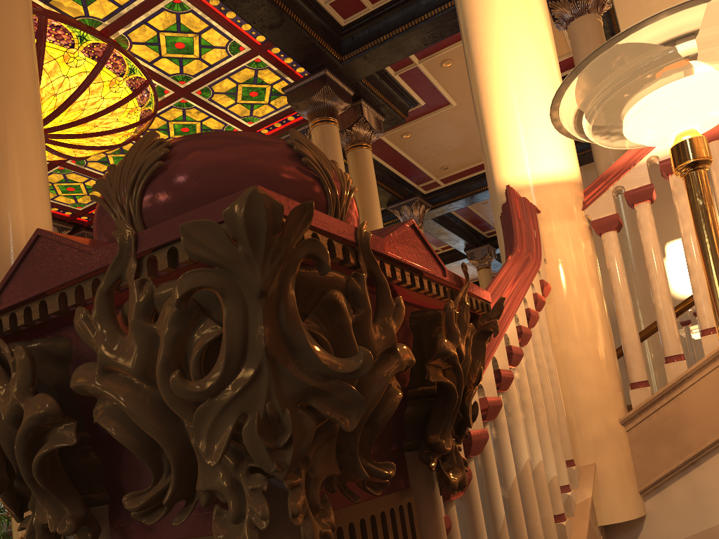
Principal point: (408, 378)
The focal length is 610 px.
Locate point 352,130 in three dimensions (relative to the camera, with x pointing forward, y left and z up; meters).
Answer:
(8.19, 0.78, 3.32)

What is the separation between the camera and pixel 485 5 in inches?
91.2

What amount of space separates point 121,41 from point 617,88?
7.21 m

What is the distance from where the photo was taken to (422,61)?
7.99 meters

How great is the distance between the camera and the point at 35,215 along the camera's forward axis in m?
3.78

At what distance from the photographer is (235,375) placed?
44 centimetres

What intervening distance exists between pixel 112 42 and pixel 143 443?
7759 millimetres

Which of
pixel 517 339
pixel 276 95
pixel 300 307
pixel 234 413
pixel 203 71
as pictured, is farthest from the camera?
pixel 276 95

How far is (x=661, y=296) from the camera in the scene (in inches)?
84.0

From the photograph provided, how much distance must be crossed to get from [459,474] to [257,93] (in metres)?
8.55

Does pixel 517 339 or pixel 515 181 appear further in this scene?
pixel 515 181

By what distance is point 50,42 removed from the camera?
6.26 m

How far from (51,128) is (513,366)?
7679mm

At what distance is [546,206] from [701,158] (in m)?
0.84

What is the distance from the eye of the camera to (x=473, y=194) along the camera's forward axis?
11967mm

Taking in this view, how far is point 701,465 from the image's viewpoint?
2.08m

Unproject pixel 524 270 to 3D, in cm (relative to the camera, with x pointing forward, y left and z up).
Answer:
(190, -36, 33)

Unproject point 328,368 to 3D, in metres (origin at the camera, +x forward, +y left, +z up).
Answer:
(0.45, 0.06, 0.01)

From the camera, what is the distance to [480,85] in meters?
2.35

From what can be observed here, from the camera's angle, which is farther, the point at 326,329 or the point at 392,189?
the point at 392,189

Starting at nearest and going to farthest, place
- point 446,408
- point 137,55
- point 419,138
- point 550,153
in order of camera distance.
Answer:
point 446,408 → point 550,153 → point 137,55 → point 419,138

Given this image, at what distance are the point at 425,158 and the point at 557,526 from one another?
998 centimetres

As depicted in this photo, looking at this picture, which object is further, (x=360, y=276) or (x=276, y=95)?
(x=276, y=95)
